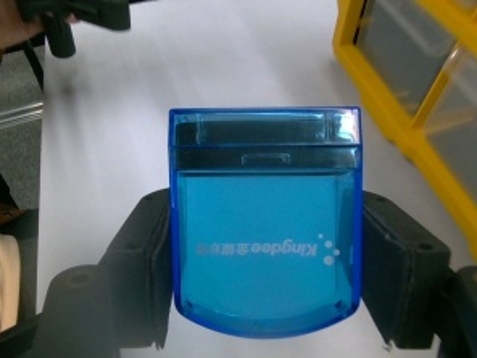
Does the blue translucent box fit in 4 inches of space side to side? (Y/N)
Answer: Y
